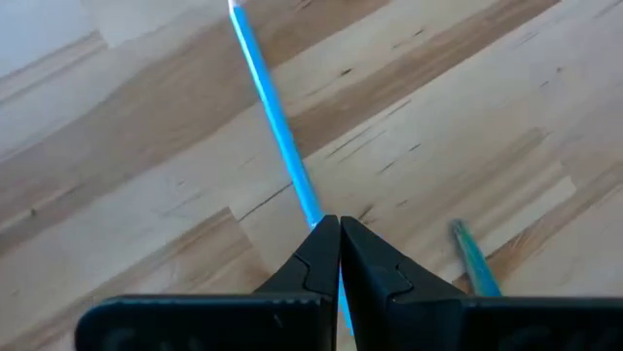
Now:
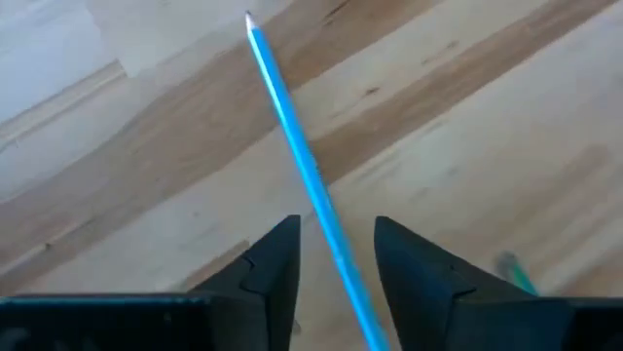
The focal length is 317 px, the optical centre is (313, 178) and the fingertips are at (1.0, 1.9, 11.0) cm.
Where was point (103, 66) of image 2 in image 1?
[84, 36]
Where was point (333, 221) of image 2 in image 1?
[308, 191]
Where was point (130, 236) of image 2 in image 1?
[116, 201]
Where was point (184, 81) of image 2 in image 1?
[167, 54]
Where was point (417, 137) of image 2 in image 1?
[384, 117]
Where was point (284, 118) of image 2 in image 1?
[264, 96]
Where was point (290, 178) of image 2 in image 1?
[269, 151]
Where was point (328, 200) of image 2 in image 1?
[304, 172]
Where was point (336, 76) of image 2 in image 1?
[313, 56]
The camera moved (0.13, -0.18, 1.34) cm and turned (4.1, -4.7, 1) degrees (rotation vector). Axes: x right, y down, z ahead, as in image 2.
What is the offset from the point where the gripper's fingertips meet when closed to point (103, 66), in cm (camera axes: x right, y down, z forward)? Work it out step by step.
In image 1: (84, 36)
Lens distortion: small
With the camera's turn undone = (84, 36) rotated by (-4.1, 4.7, -1) degrees = (125, 72)
Disparity in x = 125 - 103 = 22 px
Pixels from centre = 125 - 313 = -188 px
Depth = (focal length × move right - pixels from centre × move ahead) / disparity = (317 × 0.13 - (-188) × 1.34) / 22 = (41.21 - (-251.92)) / 22 = 293.13 / 22 = 13.3 cm
Right of the camera ≈ -9.0 cm
Down from the camera ≈ -4.8 cm
From the fingertips = (right, down, depth) - fingertips = (-9.0, -4.8, 13.3) - (1.0, 1.9, 11.0) = (-10.0, -6.7, 2.3) cm
Would closing now pinch that exact spot? no
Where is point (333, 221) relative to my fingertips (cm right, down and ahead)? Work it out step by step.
In image 1: (308, 191)
Lens distortion: small
With the camera's turn undone = (308, 191) rotated by (-4.1, 4.7, -1) degrees = (335, 214)
Disparity in y = 214 - 221 = -7 px, too small to triangulate
Depth ≈ 13.2 cm
Right of the camera = (x - centre x) × depth / focal length = (333 - 313) × 13.2 / 317 = 0.8 cm
Down from the camera = (y - centre y) × depth / focal length = (221 - 178) × 13.2 / 317 = 1.8 cm
From the fingertips = (right, down, depth) - fingertips = (0.8, 1.8, 13.2) - (1.0, 1.9, 11.0) = (-0.2, -0.1, 2.2) cm
Would closing now pinch that exact spot? no
